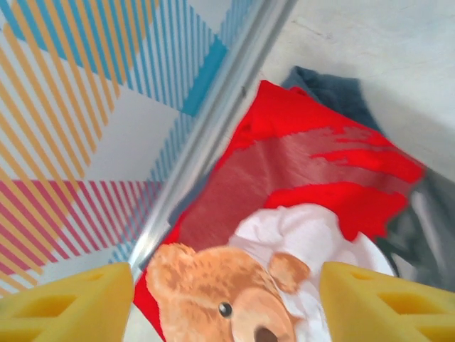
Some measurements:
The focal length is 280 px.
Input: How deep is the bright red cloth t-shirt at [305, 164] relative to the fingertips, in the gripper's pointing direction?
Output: 9.5 centimetres along the approach axis.
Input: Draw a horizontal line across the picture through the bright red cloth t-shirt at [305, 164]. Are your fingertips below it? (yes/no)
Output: Yes.
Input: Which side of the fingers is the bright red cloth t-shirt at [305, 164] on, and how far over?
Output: From here, 5.2 centimetres right.
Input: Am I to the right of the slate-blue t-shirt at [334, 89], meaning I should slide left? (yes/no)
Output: no
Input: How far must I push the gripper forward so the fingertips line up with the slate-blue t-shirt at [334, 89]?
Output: About 15.3 centimetres, forward only.
